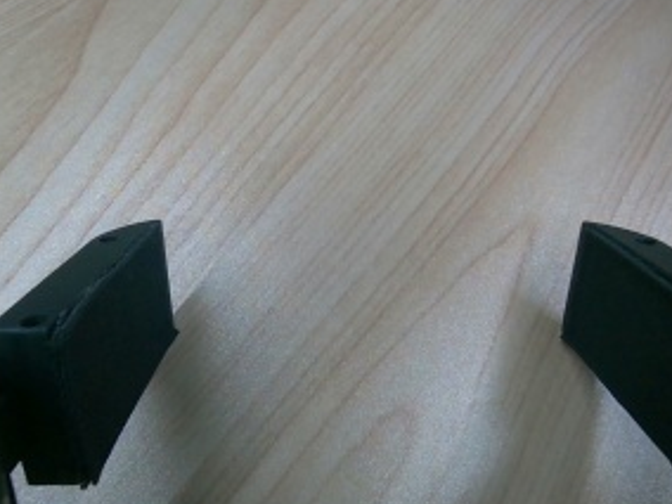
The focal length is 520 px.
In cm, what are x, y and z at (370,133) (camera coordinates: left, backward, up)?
(-0.8, -12.3, 2.8)

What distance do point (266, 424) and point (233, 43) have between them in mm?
97

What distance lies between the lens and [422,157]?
0.120 m

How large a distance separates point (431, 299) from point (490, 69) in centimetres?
6.6

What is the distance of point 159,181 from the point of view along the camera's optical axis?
0.381ft

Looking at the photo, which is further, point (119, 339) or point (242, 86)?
point (242, 86)

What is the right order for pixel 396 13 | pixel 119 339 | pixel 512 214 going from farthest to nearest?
pixel 396 13
pixel 512 214
pixel 119 339

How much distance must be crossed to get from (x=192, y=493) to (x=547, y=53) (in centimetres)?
13.3

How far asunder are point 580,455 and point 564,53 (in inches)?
3.95

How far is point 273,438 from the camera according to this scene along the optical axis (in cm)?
9.3

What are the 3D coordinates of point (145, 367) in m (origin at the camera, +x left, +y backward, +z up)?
(0.030, -0.079, -0.018)

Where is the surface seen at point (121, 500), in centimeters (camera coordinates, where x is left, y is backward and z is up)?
(3.7, -8.8, -4.3)

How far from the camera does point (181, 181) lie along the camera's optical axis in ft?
0.382

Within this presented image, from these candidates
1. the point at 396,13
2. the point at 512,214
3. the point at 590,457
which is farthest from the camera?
the point at 396,13

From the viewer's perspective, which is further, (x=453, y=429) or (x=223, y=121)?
(x=223, y=121)

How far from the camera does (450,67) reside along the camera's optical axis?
0.132m

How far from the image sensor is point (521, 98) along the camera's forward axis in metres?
0.128

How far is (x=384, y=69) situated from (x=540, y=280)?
0.215 ft

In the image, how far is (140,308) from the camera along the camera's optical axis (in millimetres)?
78

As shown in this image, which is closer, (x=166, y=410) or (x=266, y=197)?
(x=166, y=410)

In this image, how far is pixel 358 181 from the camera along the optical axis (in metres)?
0.117

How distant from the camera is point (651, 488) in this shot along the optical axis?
0.090 metres

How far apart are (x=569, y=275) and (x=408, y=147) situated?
4.5cm
